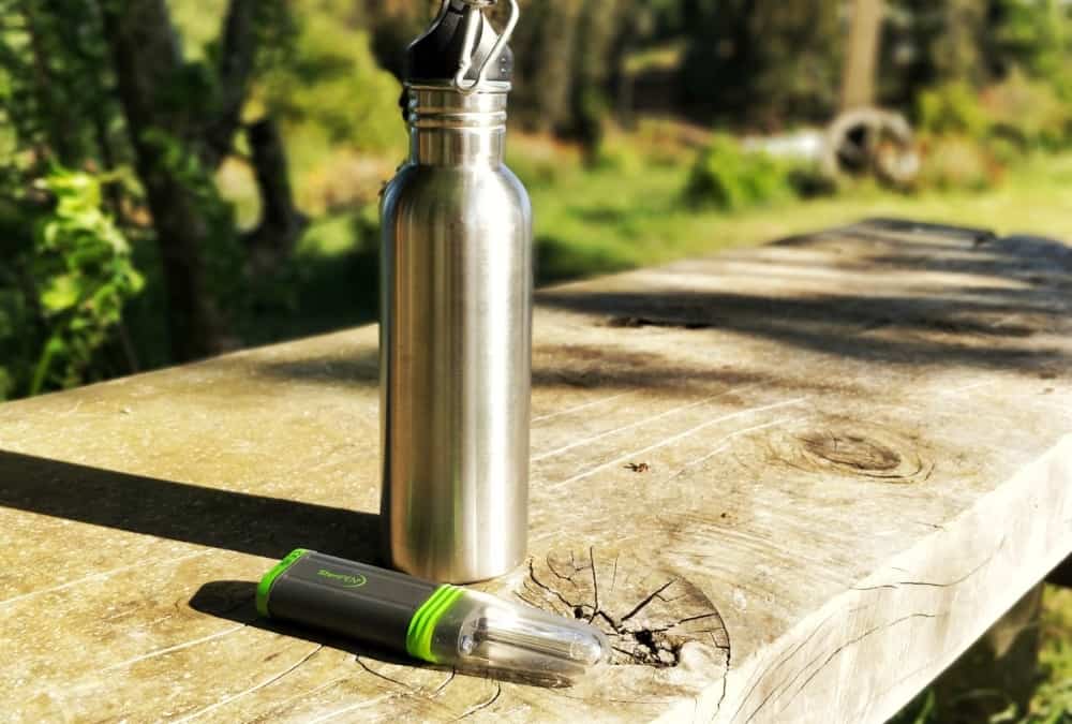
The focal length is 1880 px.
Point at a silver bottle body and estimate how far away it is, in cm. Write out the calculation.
Location: (457, 341)
Edge pixels: (457, 92), (457, 581)
Size in pixels = 581 - 92 = 489 px
True size ~ 21.7 cm
Depth = focal length * true size / size in pixels = 1880 * 21.7 / 489 = 83.4 cm
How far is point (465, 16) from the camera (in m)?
0.81
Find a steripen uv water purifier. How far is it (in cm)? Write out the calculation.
Location: (427, 619)
Edge pixels: (263, 580), (607, 658)
Size in pixels = sqrt((607 - 263)**2 + (658 - 580)**2) = 353 px
True size ~ 14.7 cm
Depth = focal length * true size / size in pixels = 1880 * 14.7 / 353 = 78.3 cm
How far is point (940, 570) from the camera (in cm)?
90.9
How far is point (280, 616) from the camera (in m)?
0.81
